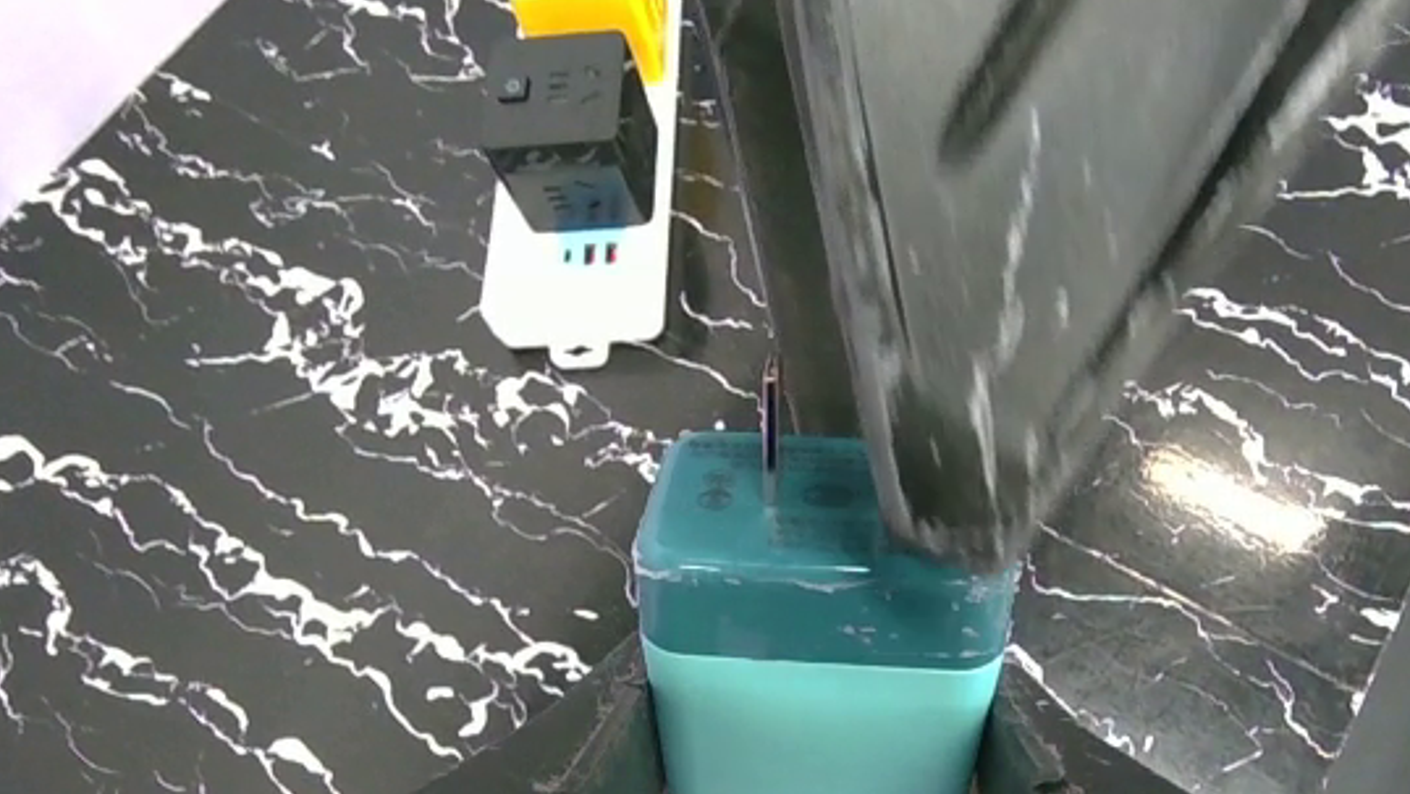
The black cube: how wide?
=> The breadth of the black cube is about 0.077 meters.
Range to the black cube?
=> The black cube has a depth from the camera of 0.419 meters.
